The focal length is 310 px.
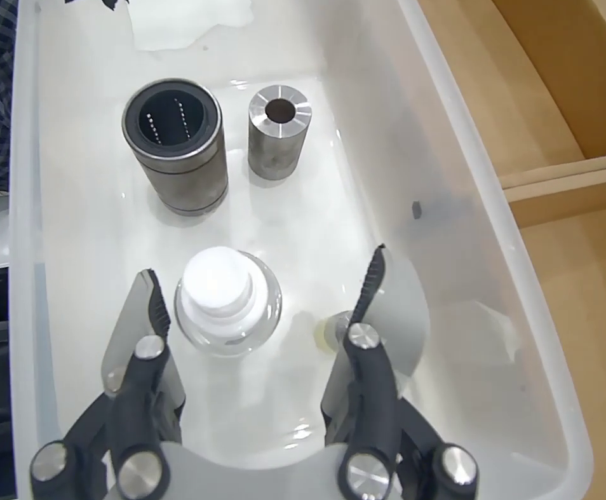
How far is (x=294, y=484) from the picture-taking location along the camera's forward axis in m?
0.054

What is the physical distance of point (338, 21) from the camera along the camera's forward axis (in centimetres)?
21.4

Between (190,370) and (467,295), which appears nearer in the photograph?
(467,295)

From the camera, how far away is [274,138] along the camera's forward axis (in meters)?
0.179

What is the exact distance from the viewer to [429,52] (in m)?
0.153

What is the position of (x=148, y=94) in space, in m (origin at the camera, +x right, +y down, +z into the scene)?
(-0.081, -0.081, 0.151)

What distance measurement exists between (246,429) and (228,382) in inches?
1.19

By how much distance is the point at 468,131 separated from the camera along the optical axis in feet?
0.464

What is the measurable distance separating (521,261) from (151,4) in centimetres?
23.2

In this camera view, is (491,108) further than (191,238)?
Yes

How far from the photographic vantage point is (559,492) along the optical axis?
107 mm

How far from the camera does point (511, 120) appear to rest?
0.922 ft

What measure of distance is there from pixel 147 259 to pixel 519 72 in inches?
14.50

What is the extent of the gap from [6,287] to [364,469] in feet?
1.940

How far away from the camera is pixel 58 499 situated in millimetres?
52

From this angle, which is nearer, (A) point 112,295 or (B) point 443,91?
(B) point 443,91

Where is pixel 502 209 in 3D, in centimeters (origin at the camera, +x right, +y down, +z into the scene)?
(8.1, -1.6, 13.2)

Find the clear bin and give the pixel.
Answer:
(507, 250)
